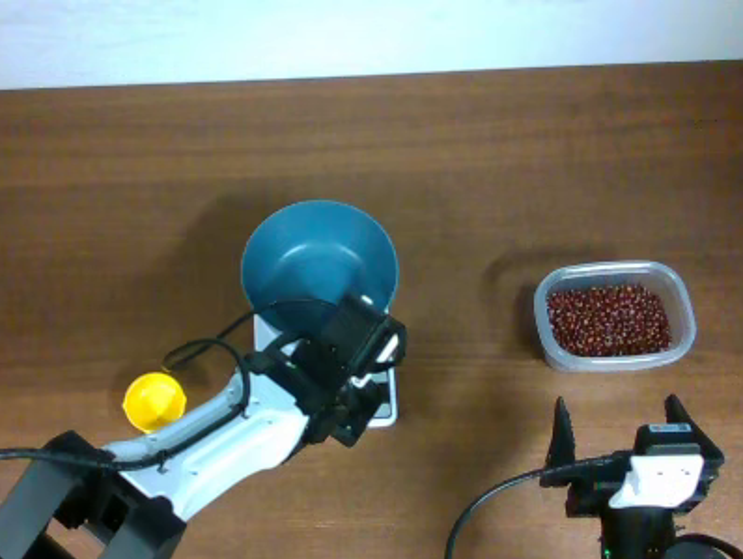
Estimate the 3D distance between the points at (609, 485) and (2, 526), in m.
0.475
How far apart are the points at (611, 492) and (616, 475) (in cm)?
1.5
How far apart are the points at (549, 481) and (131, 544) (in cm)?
41.0
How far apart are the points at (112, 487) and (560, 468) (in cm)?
39.3
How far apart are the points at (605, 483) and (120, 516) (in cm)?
41.1
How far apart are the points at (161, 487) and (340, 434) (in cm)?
35.5
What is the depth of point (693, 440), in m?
0.717
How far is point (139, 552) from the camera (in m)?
0.453
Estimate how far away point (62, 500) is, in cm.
46.7
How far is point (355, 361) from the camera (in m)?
0.715
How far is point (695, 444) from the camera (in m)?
0.714
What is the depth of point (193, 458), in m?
0.523
